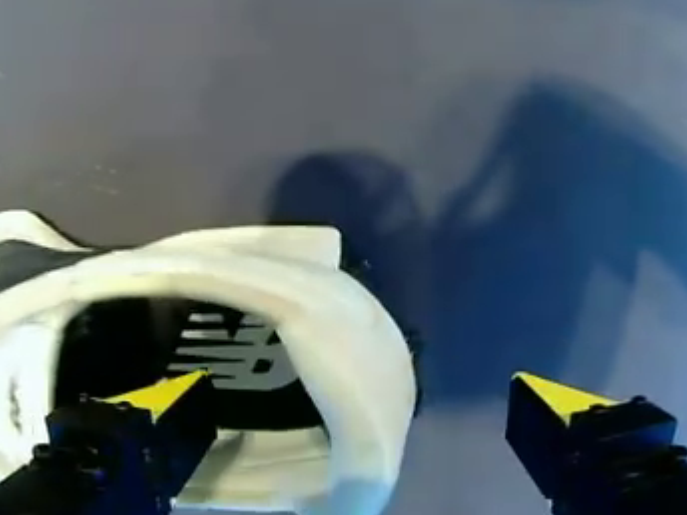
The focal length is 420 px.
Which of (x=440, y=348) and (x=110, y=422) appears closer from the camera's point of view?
(x=110, y=422)

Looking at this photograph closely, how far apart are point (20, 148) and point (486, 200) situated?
0.787 ft

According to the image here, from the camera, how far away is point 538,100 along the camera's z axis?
192 mm

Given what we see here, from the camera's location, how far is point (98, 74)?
0.167 meters

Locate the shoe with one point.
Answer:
(96, 336)

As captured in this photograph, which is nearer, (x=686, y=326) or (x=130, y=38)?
(x=130, y=38)

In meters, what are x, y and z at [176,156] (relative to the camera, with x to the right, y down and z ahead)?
(-0.076, -0.044, 0.176)

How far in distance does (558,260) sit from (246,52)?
0.187 metres

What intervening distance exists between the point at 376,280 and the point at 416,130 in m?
0.072

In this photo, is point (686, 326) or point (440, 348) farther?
point (686, 326)

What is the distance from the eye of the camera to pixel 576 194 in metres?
0.198

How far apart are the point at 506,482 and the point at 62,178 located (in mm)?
289

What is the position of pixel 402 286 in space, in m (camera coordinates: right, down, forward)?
(0.027, 0.013, 0.192)

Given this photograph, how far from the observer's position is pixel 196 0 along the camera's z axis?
0.554 ft

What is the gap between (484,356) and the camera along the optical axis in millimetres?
200

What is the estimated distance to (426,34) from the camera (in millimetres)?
182

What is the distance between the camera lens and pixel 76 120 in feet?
0.551

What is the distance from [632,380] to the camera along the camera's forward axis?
8.44 inches
